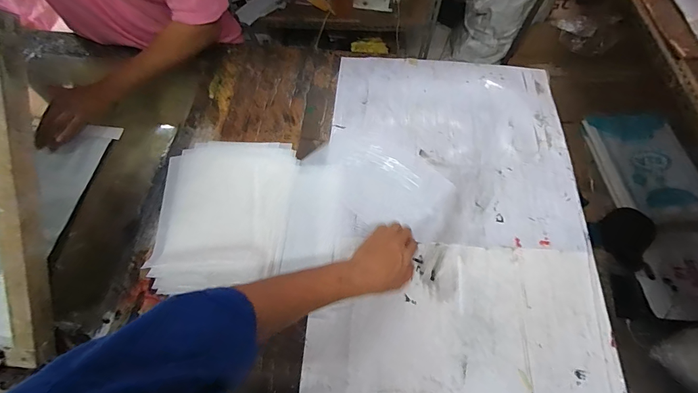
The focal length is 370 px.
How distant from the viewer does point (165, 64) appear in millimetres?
798

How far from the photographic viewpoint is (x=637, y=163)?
156.3cm

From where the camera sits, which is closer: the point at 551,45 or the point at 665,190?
the point at 665,190

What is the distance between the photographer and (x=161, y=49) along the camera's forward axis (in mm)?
775

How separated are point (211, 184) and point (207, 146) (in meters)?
0.09

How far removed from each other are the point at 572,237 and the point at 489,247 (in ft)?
0.48

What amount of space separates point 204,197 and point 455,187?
1.524 ft

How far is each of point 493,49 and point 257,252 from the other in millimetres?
1723

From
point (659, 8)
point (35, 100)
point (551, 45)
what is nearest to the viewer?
point (35, 100)

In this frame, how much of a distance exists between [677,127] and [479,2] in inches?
41.74

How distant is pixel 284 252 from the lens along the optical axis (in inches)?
24.84

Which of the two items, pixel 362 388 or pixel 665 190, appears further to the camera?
pixel 665 190

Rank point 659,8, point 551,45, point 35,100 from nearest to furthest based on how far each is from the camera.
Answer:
point 35,100
point 659,8
point 551,45

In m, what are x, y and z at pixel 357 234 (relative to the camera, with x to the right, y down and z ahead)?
(0.015, 0.066, 0.641)

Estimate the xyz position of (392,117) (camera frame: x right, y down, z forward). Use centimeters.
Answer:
(8.9, -16.2, 75.1)

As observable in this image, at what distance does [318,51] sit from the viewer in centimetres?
87.1

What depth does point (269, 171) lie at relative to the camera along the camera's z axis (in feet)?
2.32

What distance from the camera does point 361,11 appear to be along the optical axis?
158.2 centimetres

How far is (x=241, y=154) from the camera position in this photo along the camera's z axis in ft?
2.36

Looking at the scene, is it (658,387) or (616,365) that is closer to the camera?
(616,365)

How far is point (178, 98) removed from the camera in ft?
2.81

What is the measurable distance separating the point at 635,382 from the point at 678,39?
1032mm

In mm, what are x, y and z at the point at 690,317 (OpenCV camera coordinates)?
(1257, 444, 1353)
